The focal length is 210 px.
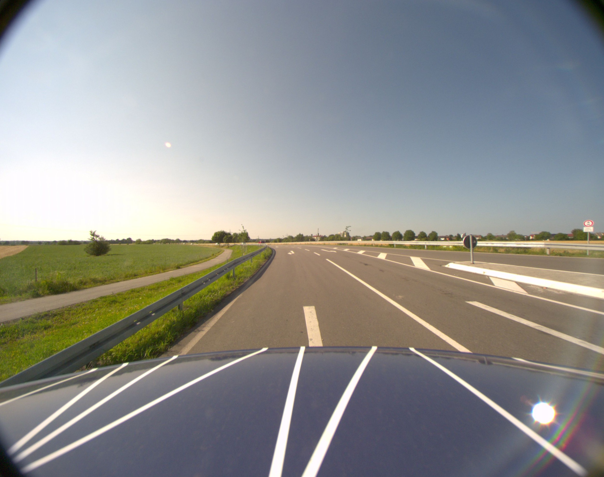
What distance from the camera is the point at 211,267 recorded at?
23462 millimetres

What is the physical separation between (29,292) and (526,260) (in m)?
24.1

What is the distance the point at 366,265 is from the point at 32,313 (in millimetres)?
13373

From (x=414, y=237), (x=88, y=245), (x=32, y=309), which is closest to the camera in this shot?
(x=32, y=309)

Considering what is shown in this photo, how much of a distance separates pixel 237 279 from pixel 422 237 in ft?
137

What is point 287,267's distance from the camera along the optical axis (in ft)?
39.7

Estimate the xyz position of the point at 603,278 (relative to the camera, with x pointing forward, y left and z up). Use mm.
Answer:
(6857, -9711, -1217)

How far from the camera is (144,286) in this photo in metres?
12.3

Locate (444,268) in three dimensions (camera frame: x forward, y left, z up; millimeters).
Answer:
(9909, -6601, -1275)

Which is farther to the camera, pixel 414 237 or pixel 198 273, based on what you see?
pixel 414 237

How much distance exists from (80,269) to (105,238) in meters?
48.6

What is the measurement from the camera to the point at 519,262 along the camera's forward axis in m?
10.6

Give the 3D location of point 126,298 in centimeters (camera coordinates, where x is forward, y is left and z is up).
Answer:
(933, 776, -251)

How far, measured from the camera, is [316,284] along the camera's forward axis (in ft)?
24.9

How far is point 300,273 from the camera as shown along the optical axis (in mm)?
9828

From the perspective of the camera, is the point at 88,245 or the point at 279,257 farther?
the point at 88,245

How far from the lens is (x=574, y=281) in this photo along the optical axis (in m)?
6.03

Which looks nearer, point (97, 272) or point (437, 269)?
point (437, 269)

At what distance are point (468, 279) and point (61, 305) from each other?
15224 mm

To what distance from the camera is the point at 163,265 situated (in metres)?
22.3

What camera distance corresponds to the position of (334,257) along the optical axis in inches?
638

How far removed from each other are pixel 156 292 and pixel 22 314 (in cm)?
421

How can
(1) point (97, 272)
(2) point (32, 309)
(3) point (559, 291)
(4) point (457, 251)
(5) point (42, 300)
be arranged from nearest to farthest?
(3) point (559, 291), (2) point (32, 309), (5) point (42, 300), (4) point (457, 251), (1) point (97, 272)
